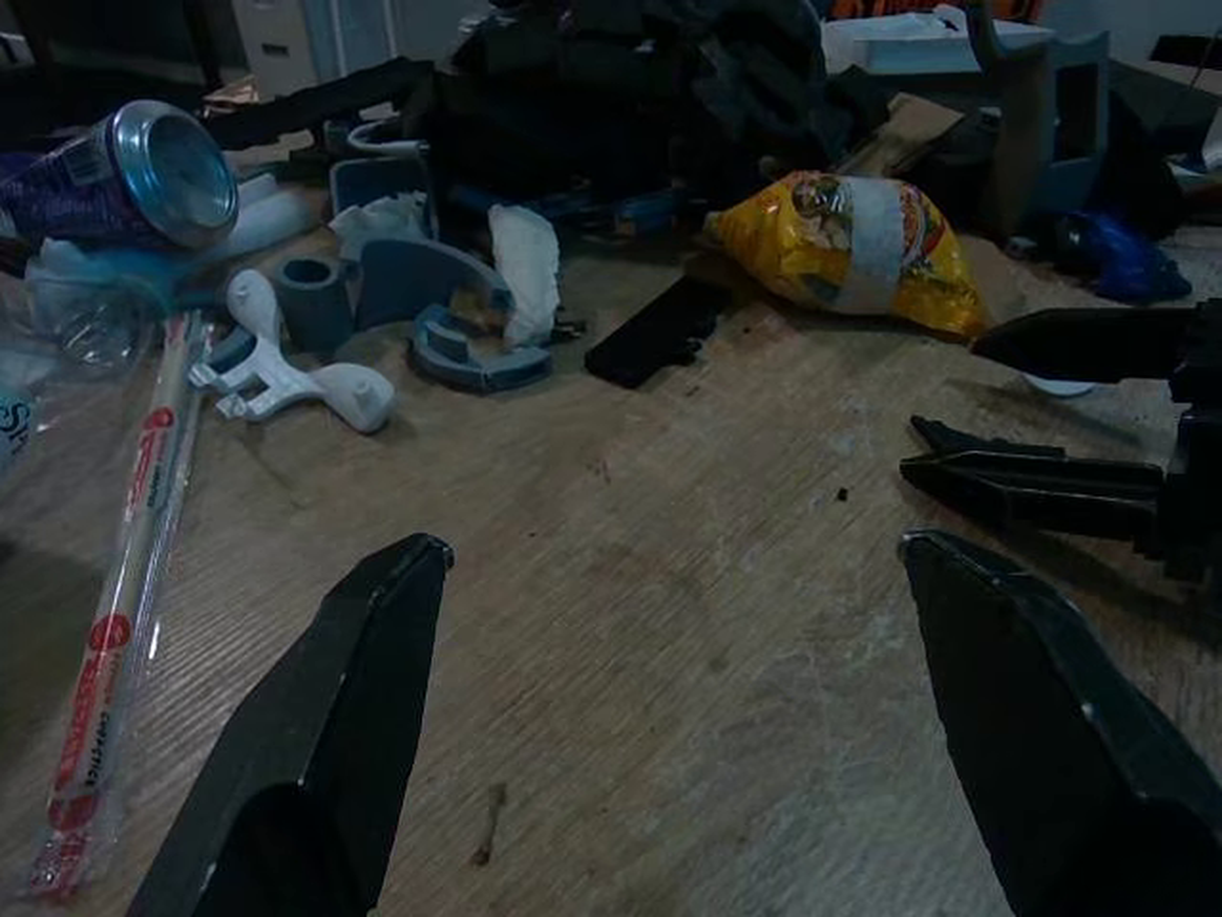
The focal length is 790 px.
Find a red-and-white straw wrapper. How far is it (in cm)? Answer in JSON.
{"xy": [134, 497], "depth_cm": 24.2}
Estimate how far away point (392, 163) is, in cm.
36.6
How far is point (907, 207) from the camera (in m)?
0.335
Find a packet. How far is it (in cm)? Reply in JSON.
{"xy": [848, 247], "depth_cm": 32.5}
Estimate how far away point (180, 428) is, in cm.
27.1
